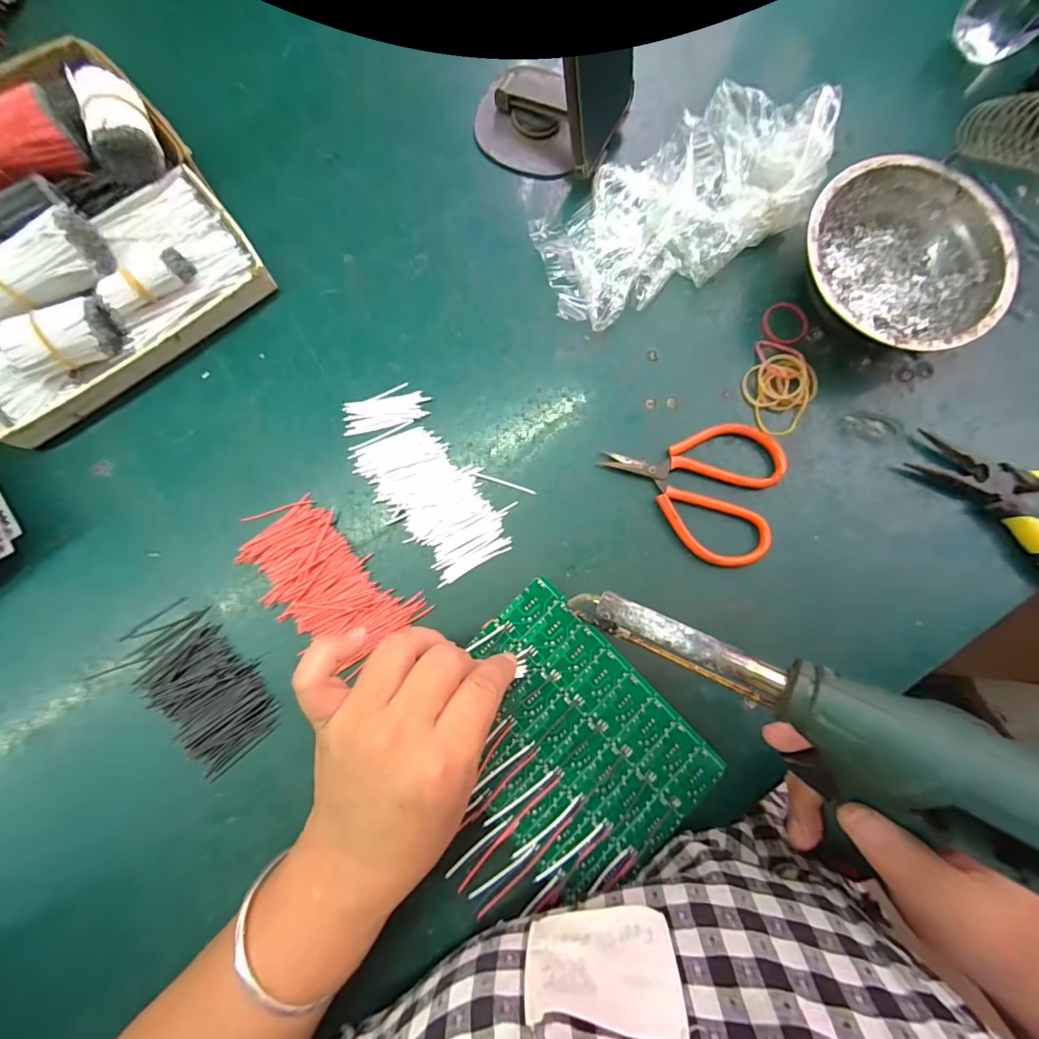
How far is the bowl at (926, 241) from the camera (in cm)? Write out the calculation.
Edge pixels: (806, 256), (1020, 256)
Real size ≈ 13.9 cm
Apparent size = 1020 − 806 = 214 px
Focal length ≈ 440 px
Distance from the camera = focal length × real size / apparent size = 440 × 13.9 / 214 = 28.6 cm
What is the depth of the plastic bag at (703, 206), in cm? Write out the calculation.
Edge pixels: (548, 284), (841, 99)
Real size ≈ 22.6 cm
Apparent size = √((841 − 548)² + (284 − 99)²) = 347 px
Distance from the camera = focal length × real size / apparent size = 440 × 22.6 / 347 = 28.7 cm
